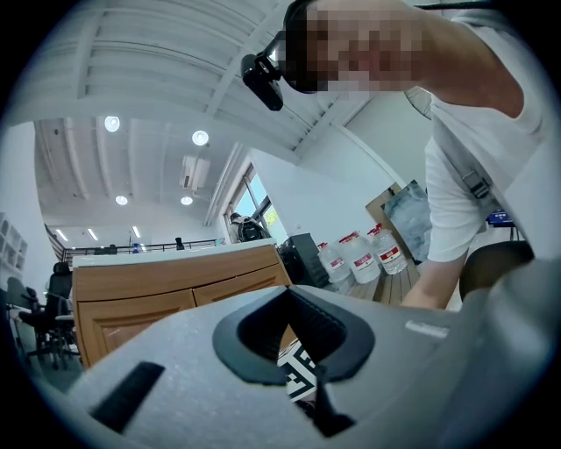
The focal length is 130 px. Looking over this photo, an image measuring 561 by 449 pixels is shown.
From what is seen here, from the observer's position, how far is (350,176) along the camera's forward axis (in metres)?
2.093

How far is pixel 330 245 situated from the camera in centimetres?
170.9

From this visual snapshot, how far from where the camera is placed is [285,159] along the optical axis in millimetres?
2570

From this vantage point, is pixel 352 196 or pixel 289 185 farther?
pixel 289 185

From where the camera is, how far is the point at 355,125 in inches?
79.87

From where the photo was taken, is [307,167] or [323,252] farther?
[307,167]

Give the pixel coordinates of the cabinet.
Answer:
(144, 301)

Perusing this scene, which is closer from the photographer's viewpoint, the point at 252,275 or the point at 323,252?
the point at 252,275

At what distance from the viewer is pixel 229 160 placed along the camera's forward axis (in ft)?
14.360

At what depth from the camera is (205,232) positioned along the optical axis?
20.764ft

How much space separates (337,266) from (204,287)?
1637 mm

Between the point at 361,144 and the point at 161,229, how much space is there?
7.843 meters

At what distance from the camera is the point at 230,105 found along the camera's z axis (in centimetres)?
146.6

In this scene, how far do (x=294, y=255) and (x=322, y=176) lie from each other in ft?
5.300

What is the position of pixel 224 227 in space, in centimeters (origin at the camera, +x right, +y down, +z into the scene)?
(-284.5, 23.2, 603.6)

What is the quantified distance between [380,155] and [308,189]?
4.978ft

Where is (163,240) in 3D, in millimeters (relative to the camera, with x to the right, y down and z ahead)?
(-5484, 820, 4765)

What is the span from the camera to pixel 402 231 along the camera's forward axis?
1.187 meters
